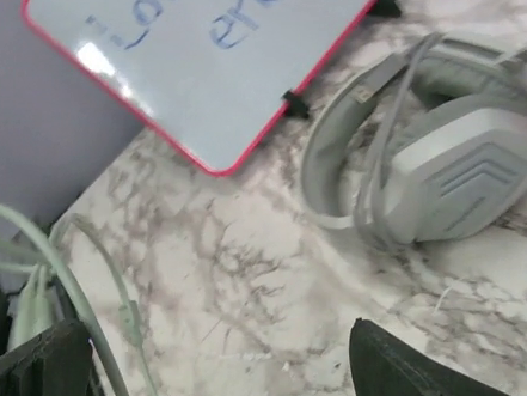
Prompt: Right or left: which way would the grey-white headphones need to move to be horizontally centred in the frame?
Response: left

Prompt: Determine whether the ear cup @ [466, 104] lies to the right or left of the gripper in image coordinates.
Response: right

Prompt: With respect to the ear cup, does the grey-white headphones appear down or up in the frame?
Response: down

